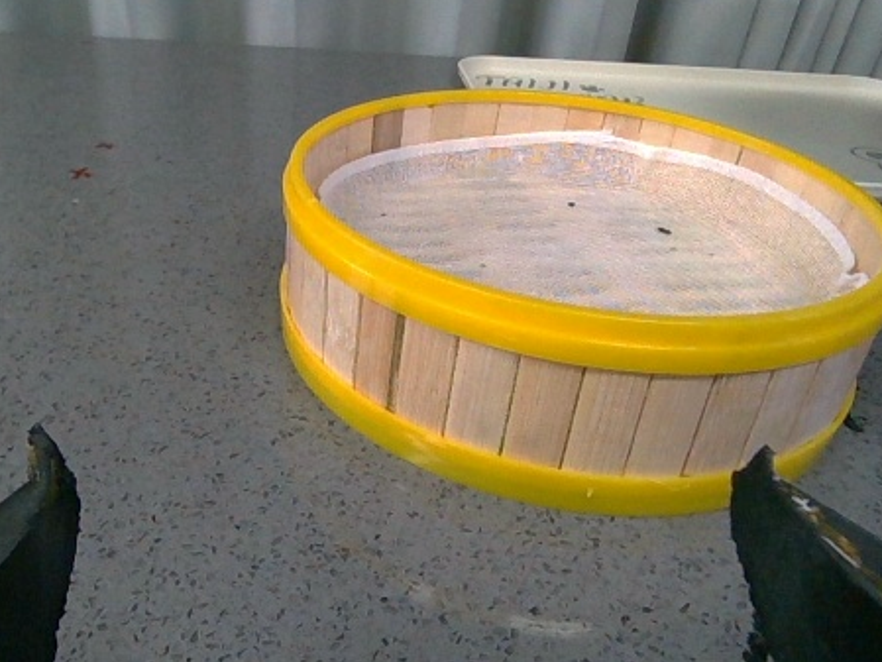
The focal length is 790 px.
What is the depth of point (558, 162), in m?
0.38
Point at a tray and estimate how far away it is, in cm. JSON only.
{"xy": [871, 130], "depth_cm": 59.0}
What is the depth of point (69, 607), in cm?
19.7
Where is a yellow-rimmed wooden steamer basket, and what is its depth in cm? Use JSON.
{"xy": [531, 397], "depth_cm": 21.7}
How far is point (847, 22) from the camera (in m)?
0.70
